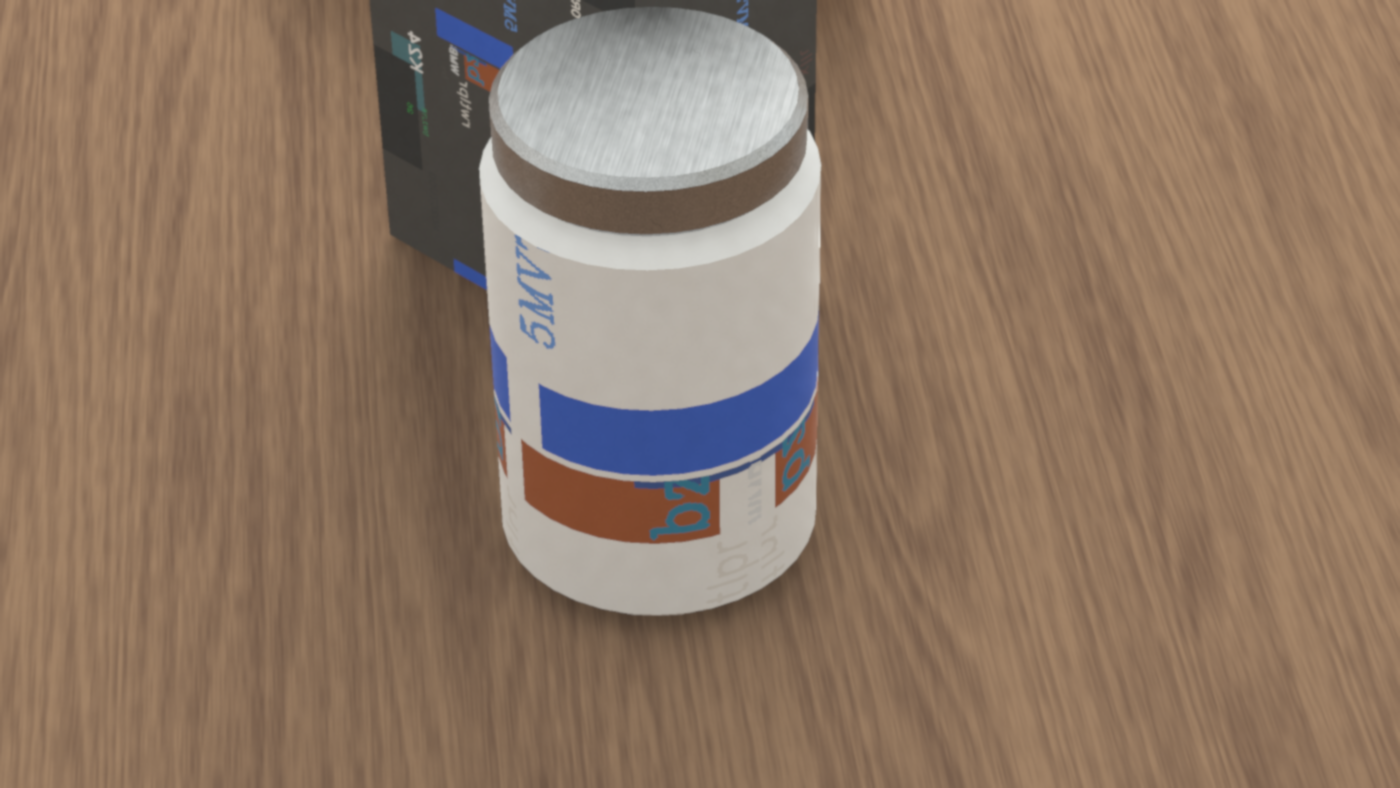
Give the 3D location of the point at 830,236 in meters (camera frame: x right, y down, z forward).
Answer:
(0.034, -0.041, 0.874)

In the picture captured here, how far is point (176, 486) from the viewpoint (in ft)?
2.626

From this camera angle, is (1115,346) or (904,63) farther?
(904,63)

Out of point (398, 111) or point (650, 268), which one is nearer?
point (650, 268)

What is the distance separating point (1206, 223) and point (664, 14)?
20.5 cm

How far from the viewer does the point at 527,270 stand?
0.707 meters

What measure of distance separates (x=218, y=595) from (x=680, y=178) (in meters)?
0.164

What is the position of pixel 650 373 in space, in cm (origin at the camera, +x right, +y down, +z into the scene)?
(-1.0, -0.4, 71.1)

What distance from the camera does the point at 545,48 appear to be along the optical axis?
72.1 cm

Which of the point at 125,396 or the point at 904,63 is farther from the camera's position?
the point at 904,63

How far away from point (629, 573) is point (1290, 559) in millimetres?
155

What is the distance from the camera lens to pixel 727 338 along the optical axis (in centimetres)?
71.0

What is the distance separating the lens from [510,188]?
70.4cm

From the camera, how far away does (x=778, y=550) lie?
76.0 centimetres

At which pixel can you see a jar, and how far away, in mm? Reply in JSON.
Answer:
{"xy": [653, 308], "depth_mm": 700}

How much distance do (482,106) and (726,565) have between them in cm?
14.1

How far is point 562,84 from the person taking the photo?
2.331 feet

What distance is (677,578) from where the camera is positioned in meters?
0.749
